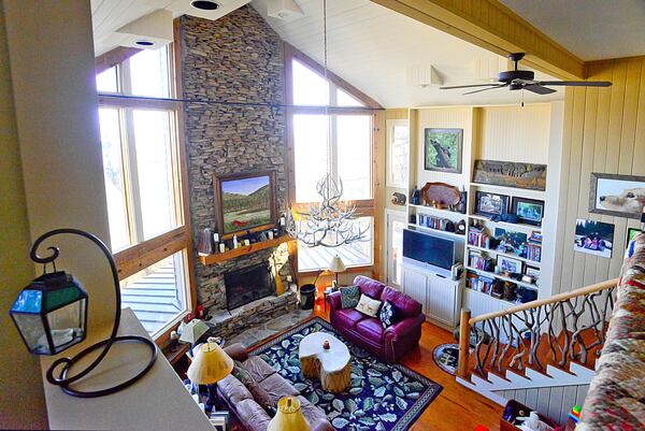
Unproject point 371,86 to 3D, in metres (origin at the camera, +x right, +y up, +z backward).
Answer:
(0.97, 2.55, -8.34)

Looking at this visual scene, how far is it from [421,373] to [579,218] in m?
3.25

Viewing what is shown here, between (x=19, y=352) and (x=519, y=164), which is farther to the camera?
(x=519, y=164)

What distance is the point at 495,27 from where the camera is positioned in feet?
9.05

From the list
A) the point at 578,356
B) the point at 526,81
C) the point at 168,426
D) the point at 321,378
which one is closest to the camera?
the point at 168,426

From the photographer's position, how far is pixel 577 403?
4.92 m

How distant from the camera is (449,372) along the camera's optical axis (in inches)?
261

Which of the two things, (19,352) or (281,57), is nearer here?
(19,352)

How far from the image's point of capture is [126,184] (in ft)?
19.5

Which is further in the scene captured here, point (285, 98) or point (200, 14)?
point (285, 98)

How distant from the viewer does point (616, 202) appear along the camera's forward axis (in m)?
5.38

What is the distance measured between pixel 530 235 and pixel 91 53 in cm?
714

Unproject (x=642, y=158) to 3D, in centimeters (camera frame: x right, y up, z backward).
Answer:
(386, 69, -509)

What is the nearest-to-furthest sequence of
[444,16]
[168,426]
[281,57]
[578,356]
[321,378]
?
1. [168,426]
2. [444,16]
3. [578,356]
4. [321,378]
5. [281,57]

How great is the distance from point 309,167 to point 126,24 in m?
5.12

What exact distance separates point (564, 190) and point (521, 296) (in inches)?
86.8

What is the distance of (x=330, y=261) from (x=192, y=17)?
5228mm

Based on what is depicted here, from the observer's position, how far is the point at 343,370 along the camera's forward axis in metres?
6.10

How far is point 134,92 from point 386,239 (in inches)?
228

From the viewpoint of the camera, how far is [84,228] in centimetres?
112

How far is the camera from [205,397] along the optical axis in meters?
5.27

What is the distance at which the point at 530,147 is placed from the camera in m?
6.83

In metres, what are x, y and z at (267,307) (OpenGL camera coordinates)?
(-1.07, -1.79, -8.15)
